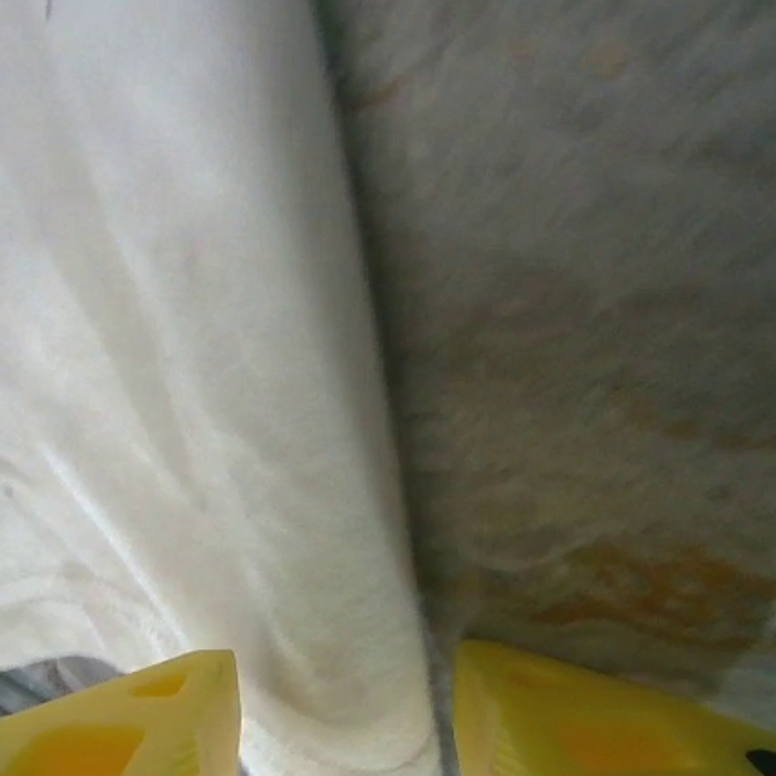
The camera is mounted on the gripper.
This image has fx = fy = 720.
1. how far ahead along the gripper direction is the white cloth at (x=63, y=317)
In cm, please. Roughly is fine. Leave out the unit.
3
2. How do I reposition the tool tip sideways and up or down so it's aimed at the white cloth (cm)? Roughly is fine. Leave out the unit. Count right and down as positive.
[-4, -4]
